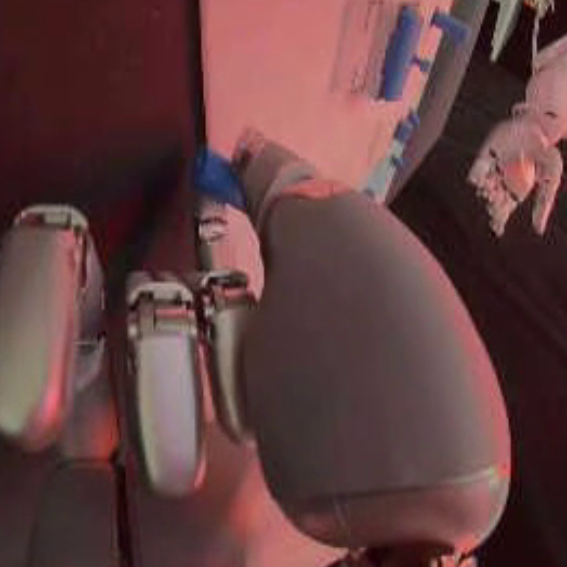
Input: Which one is less deep in the scene, the spot at <327, 59> or the spot at <150, 215>?
Output: The spot at <150, 215>
Input: In this image, which is closer: the spot at <219, 72> or the spot at <37, 172>?
Output: The spot at <37, 172>
Input: Is the spot at <66, 14> nearer the camera than the spot at <217, 139> is? Answer yes or no.
Output: Yes
Input: Give the depth of the spot at <371, 182> relative to the camera. Give it in centimetres.
Output: Around 38.9 cm
Input: Kindly provide the distance between the spot at <371, 182> and the spot at <217, 139>. Give it in centimetres.
Output: Around 29.8 cm
Input: What's the 3D distance the spot at <37, 172> to the spot at <66, 14>? Give it in centimetres.
Output: Around 4.7 cm
